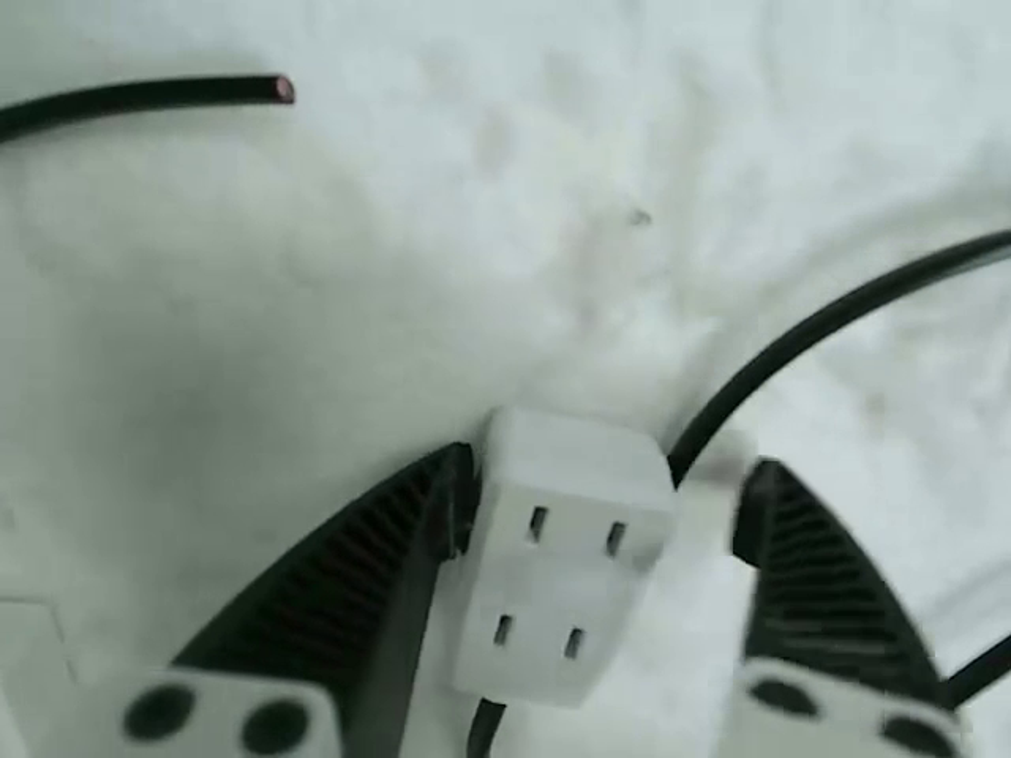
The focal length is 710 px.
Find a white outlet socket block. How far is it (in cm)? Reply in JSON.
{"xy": [561, 569], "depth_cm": 12.6}
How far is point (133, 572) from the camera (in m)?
0.146
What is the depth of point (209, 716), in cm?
7.0
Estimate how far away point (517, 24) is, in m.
0.102
